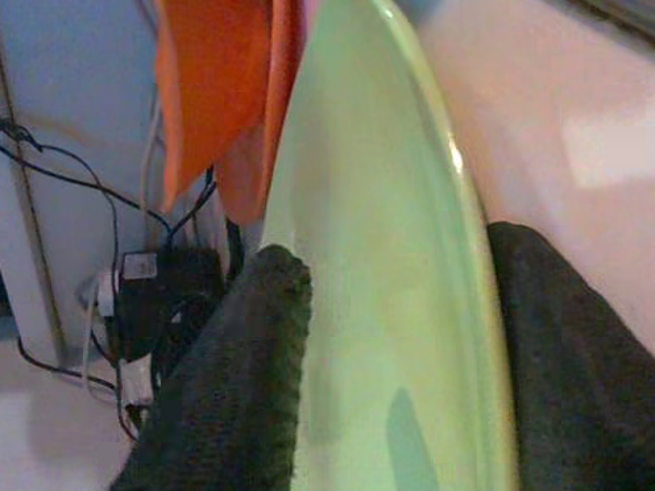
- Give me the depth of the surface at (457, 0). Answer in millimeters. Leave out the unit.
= 106
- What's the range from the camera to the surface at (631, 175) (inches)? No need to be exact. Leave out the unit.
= 3
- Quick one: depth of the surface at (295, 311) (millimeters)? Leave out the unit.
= 87
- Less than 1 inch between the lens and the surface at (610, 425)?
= no
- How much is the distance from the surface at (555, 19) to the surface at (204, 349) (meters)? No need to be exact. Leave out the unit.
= 0.07
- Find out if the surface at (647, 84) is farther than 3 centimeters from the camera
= yes
